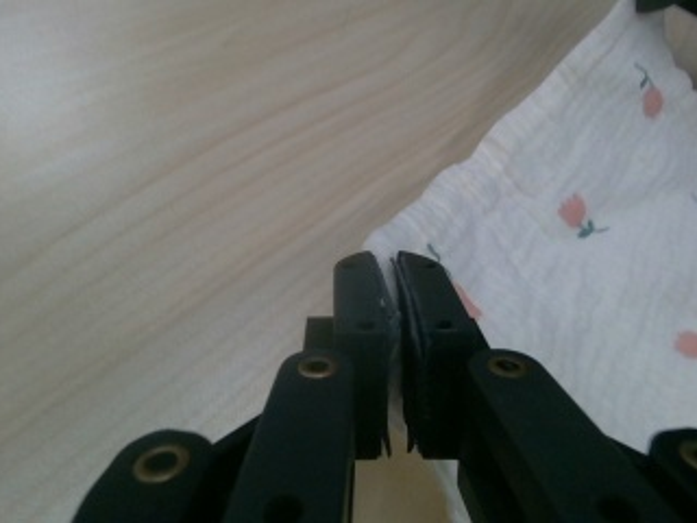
What's the camera's distance to pixel (582, 31)? approximately 0.342 m
Pixel (390, 181) is how far from the camera? approximately 0.202 m
Check which of pixel (377, 151) and pixel (279, 214) is farther from the camera. pixel (377, 151)
How far off is pixel (610, 351) from whoever took this picture? approximately 0.174 m
What depth would a depth sensor at the camera report for pixel (29, 205)? approximately 0.153 m
